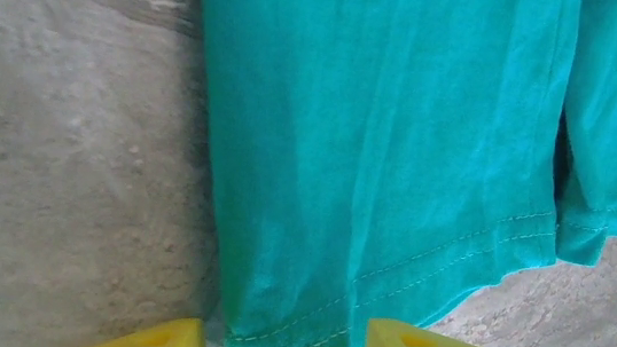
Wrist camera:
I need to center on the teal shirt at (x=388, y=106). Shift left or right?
right
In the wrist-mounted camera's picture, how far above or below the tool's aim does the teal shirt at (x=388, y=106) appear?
4 cm up
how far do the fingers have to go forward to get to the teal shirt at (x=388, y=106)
3 cm
